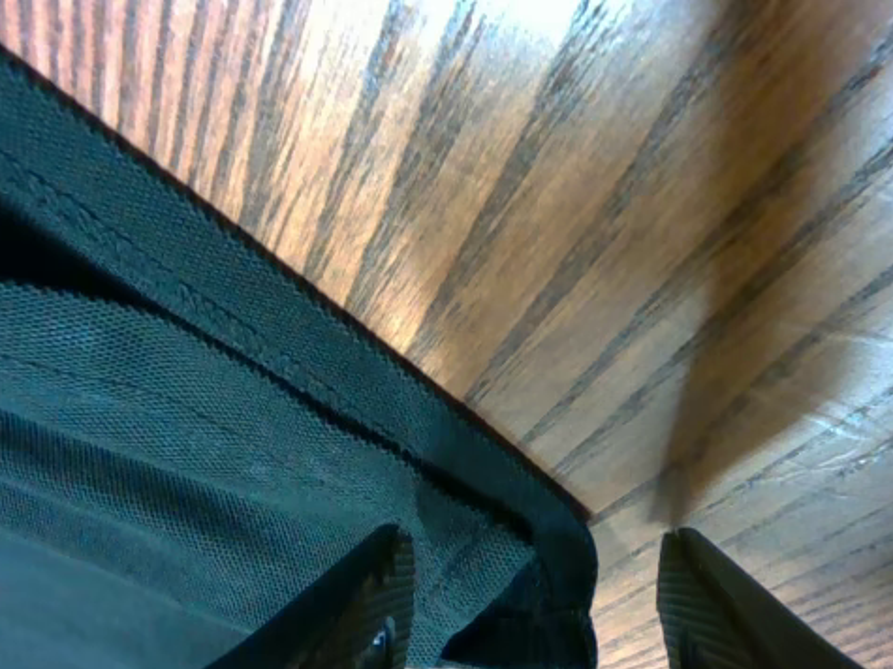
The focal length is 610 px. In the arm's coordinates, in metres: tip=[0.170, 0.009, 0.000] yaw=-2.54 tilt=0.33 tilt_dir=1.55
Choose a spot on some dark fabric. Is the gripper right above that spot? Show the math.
Dark fabric: at (190, 433)
Spot straight below the gripper: (544, 510)
Gap right in the image: about -0.061 m
Gap up in the image: about 0.008 m
Image right, in the arm's axes = (cos(yaw), sin(yaw)) = (cos(-2.54), sin(-2.54)) = (-0.824, -0.566)
Image up, in the arm's axes = (-sin(yaw), cos(yaw)) = (0.566, -0.824)
Move = gap right * image right + gap up * image up = -0.061 * (-0.824, -0.566) + 0.008 * (0.566, -0.824) = (0.055, 0.028) m
New position = tip + move = (0.170, 0.009) + (0.055, 0.028) = (0.225, 0.037) m
Length of the move = sqrt(0.055^2 + 0.028^2) = 0.062 m
Lined up (within 0.02 m)? 0.062 >= 0.02, so no
